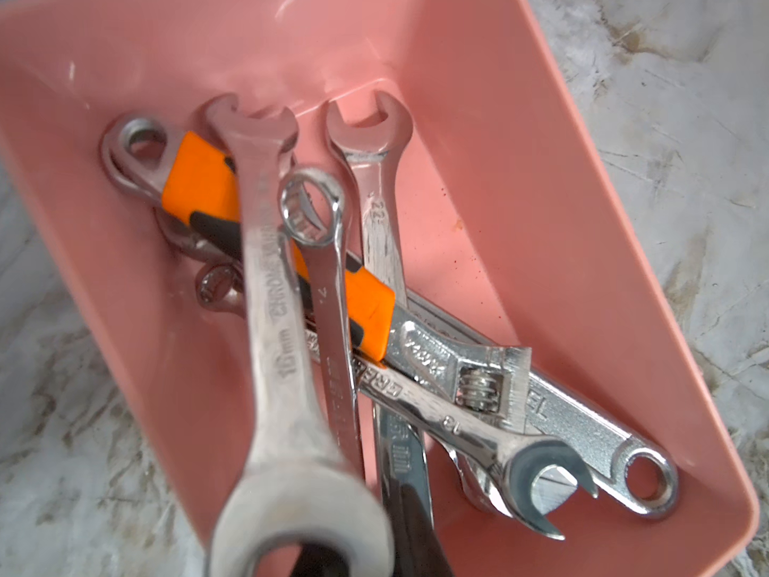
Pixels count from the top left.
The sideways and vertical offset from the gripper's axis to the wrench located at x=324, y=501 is 0.9 centimeters left and 2.8 centimeters up.
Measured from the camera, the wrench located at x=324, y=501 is 6.5 centimeters away.
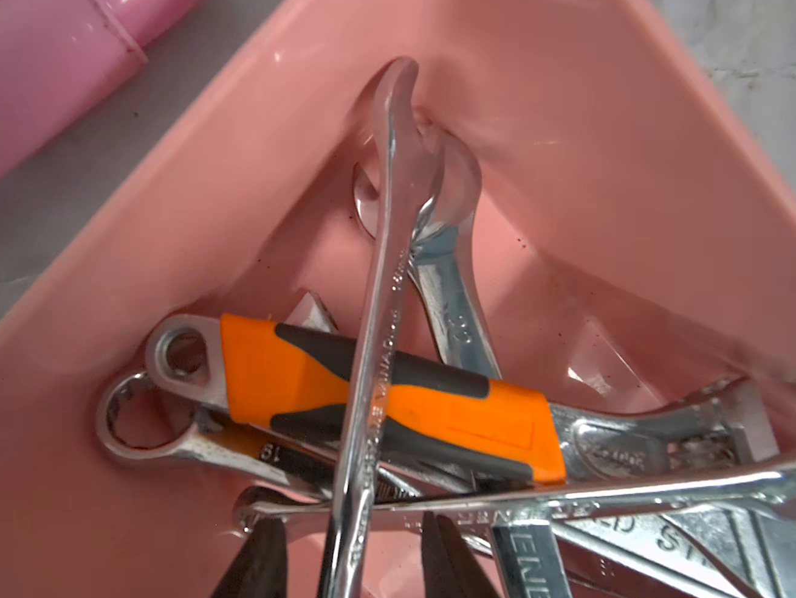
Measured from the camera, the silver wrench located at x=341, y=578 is 8.7 centimeters away.
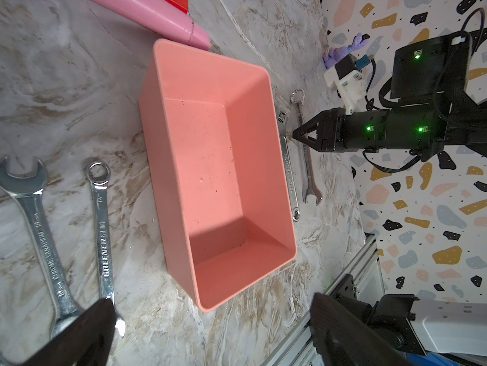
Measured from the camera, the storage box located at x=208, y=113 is 30.1 centimeters away.
